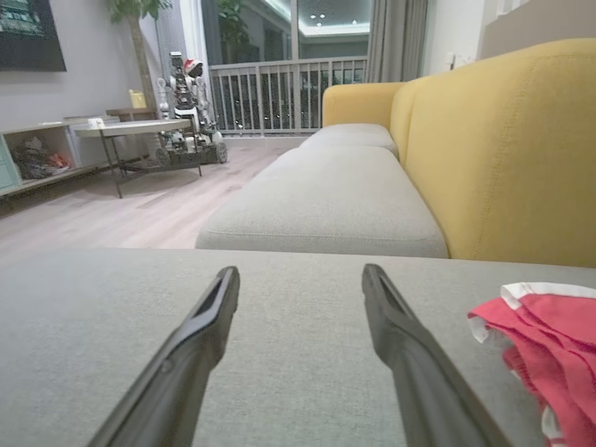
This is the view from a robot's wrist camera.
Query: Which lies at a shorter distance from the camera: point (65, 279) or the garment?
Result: the garment
